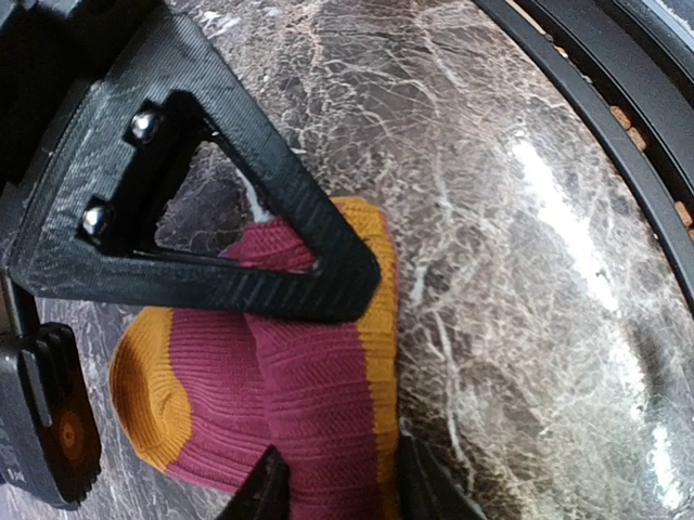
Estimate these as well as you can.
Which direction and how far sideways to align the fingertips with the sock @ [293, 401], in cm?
Best guess: 1.2 centimeters to the left.
